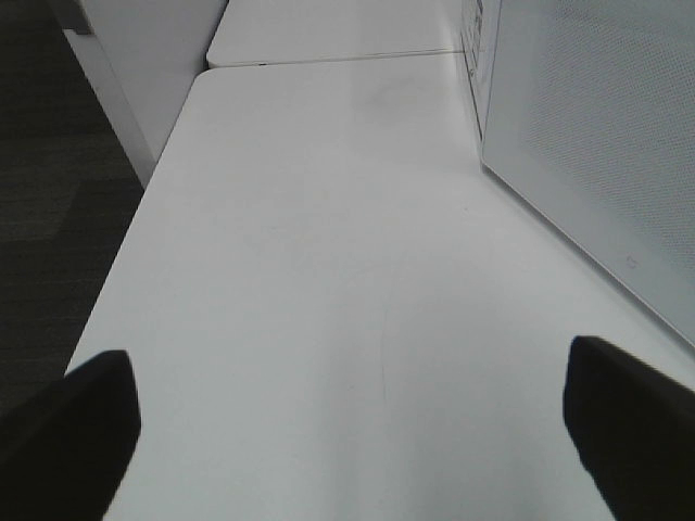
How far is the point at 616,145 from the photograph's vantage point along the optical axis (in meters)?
0.37

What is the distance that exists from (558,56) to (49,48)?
261.2 cm

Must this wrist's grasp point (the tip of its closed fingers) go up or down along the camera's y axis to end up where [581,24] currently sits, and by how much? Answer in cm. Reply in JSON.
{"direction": "up", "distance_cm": 17.1}

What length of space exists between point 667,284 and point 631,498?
0.33 m

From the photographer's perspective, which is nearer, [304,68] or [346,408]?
[346,408]

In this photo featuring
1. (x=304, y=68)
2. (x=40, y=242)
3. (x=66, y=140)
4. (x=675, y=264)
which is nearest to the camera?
(x=675, y=264)

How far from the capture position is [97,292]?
1.42 metres

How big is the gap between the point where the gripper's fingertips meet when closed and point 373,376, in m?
0.28

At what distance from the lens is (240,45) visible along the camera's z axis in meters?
0.76

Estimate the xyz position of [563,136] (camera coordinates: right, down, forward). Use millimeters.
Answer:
(166, -77, 411)

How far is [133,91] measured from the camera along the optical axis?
1.811 ft

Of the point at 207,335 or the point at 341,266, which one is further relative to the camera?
the point at 341,266

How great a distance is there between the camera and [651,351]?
390mm

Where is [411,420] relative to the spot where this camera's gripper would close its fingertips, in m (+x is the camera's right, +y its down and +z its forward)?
(0.045, 0.095, 0.250)

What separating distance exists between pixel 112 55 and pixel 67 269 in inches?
44.96

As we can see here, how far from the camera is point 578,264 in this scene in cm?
44.9

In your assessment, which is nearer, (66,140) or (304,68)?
(304,68)

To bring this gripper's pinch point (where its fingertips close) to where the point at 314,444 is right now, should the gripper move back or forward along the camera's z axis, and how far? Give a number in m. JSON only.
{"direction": "forward", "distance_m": 0.245}

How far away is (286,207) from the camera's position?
530 mm

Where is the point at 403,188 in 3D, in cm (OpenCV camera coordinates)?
(5.8, -4.8, 53.3)

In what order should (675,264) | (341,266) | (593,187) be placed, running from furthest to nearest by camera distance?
(341,266), (593,187), (675,264)

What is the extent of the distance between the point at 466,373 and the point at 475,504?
0.09 metres

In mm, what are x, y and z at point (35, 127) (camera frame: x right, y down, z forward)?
(-1141, -403, 1992)

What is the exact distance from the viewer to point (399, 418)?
372mm

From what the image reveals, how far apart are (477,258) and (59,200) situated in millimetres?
1597

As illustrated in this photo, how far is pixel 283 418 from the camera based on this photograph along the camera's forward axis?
1.249 feet

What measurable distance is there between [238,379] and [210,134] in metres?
0.33
